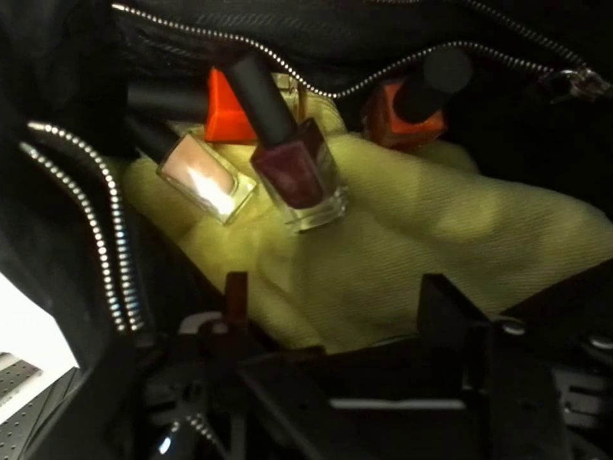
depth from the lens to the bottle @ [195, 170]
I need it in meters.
0.223m

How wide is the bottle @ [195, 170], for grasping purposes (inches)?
1.0in

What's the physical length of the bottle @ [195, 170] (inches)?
2.7in

